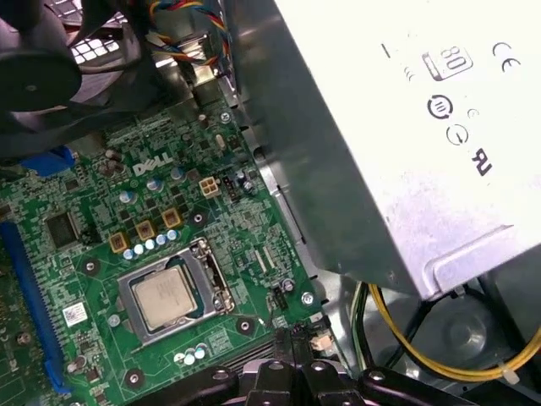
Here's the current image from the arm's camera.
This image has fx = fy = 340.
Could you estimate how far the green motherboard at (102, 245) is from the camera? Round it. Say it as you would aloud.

twenty-two centimetres

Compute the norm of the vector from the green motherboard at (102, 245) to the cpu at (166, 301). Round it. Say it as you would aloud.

six centimetres

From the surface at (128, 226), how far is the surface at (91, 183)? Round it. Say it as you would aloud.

four centimetres

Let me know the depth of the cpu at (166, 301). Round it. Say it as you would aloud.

twenty-one centimetres

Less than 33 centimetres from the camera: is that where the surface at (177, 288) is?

yes

